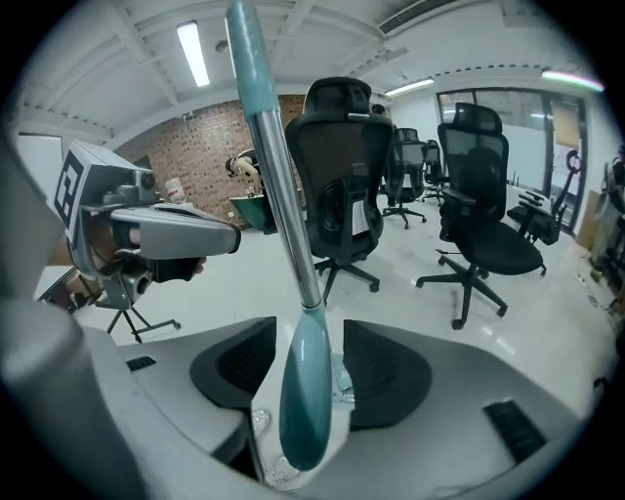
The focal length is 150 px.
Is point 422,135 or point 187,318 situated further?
point 422,135

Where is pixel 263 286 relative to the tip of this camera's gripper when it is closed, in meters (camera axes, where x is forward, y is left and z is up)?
(1.126, 0.372, -0.276)

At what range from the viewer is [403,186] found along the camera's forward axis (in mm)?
1449

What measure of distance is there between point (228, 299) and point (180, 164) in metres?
2.54

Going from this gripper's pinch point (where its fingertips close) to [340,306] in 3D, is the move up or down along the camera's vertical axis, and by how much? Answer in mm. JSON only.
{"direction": "down", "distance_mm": 323}

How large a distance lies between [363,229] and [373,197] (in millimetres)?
207

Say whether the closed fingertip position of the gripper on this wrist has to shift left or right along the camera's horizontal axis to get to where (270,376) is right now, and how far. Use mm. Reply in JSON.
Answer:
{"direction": "left", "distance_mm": 174}

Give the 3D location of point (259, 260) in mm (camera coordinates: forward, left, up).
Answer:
(1633, 542, -132)

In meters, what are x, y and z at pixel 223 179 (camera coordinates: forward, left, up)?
(2.303, 1.500, 1.244)

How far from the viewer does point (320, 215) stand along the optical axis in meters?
0.69

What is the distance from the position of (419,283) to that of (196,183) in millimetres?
3317

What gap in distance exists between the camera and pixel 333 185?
2.070ft

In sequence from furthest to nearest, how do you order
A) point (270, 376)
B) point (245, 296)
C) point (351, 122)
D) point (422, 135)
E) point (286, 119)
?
1. point (422, 135)
2. point (286, 119)
3. point (245, 296)
4. point (270, 376)
5. point (351, 122)

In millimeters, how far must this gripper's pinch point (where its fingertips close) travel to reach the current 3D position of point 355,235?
664

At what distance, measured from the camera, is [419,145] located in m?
1.16

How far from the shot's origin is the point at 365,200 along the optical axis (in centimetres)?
64.8

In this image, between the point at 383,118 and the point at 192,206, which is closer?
the point at 383,118

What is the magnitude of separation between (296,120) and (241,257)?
5.496 feet

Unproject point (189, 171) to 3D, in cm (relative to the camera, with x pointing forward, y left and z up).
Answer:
(200.5, 204.0, 134.8)

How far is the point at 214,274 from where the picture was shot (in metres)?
1.53

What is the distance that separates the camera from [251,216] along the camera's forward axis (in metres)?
2.31

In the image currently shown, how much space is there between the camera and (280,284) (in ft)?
3.99

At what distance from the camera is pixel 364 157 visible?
593 mm

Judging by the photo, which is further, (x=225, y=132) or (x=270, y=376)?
(x=225, y=132)

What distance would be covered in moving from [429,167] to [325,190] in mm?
2854

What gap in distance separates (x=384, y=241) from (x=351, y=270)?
2.333 feet

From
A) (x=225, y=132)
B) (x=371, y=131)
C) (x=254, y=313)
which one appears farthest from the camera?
(x=225, y=132)
